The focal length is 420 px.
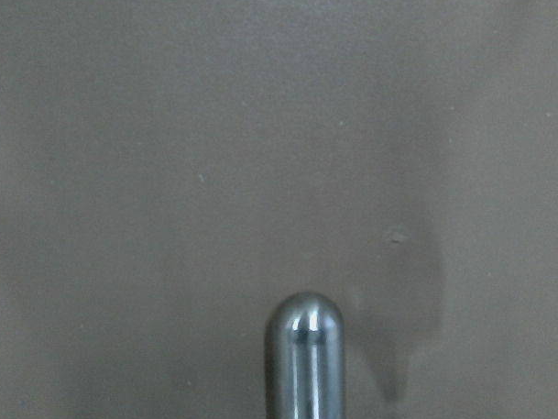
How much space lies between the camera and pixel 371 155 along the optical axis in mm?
150

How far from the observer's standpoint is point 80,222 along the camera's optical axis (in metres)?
0.147

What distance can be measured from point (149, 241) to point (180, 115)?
0.045 meters

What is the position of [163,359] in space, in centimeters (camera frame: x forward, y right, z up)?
(15.7, -4.3, -5.6)

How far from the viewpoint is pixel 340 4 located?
142 mm

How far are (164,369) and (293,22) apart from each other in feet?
0.433

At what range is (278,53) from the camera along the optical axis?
0.143 m

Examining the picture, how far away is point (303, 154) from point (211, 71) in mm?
42

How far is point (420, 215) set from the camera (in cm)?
15.5

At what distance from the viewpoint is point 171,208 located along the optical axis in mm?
148

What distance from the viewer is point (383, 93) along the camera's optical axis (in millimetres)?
147

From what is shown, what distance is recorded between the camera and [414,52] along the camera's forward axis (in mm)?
146

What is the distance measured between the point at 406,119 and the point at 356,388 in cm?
10.3

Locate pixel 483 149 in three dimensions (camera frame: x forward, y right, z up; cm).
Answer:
(15.3, 7.4, 2.2)

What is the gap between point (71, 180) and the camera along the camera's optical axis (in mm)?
144

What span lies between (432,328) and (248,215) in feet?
0.272

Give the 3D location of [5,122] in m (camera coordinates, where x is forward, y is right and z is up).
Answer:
(0.140, -0.090, 0.029)

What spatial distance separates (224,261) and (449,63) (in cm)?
10.6
